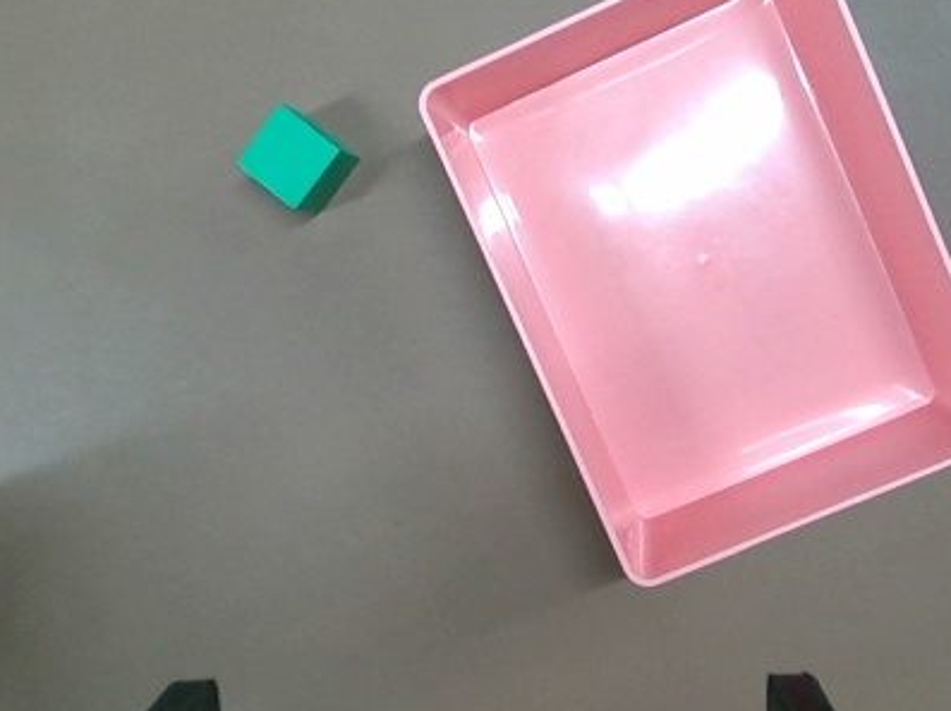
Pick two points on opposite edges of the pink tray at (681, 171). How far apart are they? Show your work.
Real size ~ 32.8 cm
Edge pixels: (609, 1), (828, 511)
Size in the image = sqrt((828 - 609)**2 + (511 - 1)**2) = 555 px
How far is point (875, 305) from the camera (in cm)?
61.7
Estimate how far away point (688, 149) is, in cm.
61.3
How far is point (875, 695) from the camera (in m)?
0.65
